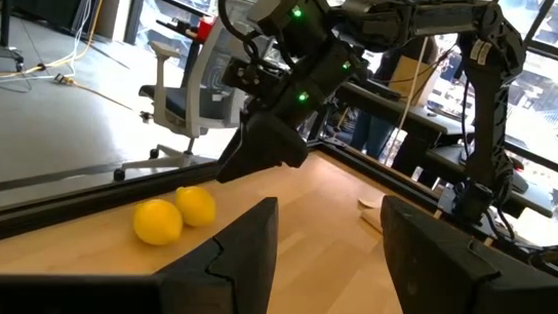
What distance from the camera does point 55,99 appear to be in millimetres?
2589

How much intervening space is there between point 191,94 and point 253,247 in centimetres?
161.4

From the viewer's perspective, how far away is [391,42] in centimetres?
37.0

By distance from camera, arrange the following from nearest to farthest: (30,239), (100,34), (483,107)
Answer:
(30,239)
(483,107)
(100,34)

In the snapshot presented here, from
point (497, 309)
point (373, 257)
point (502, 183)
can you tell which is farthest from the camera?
point (502, 183)

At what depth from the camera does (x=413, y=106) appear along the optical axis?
112.8 centimetres

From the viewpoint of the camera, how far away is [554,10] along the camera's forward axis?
2.363 meters

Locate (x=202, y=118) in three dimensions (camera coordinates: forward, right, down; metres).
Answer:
(1.669, -0.378, -0.191)

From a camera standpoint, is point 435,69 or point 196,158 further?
point 196,158

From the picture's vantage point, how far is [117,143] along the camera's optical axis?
2306 mm

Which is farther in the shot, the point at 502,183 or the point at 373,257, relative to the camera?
the point at 502,183

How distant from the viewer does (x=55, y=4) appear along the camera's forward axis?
12.364 ft

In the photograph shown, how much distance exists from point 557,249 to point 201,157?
1.861 meters

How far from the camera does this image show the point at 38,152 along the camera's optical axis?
190.5cm

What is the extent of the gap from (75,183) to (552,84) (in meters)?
3.292

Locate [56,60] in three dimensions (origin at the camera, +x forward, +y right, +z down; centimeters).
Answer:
(331.1, -217.0, -94.8)

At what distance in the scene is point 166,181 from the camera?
0.433 m

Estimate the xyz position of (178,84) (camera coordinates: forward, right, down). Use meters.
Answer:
(1.740, -0.516, -0.374)

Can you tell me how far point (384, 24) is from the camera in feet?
1.191

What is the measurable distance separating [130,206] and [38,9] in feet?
14.948

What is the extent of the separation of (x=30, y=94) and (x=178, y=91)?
5.129 feet

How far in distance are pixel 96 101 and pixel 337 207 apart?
282.5cm
